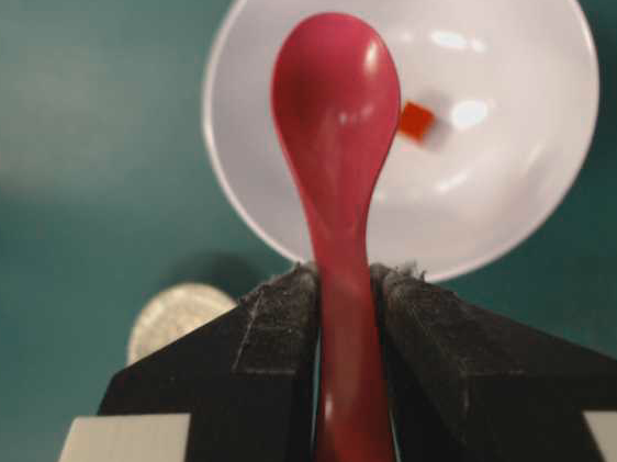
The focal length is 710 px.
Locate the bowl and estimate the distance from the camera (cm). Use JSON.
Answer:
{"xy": [519, 194], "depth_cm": 29.2}

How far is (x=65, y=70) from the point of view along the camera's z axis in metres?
0.396

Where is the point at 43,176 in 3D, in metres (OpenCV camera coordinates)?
(-0.145, -0.030, 0.389)

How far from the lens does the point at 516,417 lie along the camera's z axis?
79mm

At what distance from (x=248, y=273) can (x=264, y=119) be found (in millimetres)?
80

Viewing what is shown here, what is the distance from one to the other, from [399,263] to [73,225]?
18.6 centimetres

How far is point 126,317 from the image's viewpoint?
36.9 centimetres

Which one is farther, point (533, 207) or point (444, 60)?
point (444, 60)

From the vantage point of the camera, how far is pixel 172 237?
37.0 cm

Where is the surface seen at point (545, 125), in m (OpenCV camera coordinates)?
(0.099, -0.044, 0.301)

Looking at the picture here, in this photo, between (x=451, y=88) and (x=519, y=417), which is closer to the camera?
(x=519, y=417)

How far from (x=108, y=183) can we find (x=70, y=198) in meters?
0.023

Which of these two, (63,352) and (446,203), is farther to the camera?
(63,352)

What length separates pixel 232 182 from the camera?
29.7cm

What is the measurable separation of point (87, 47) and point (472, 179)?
22.3cm

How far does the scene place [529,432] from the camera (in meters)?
0.077

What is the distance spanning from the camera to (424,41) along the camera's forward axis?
1.135 ft

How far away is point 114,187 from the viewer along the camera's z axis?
0.381 meters

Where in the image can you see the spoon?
(337, 98)
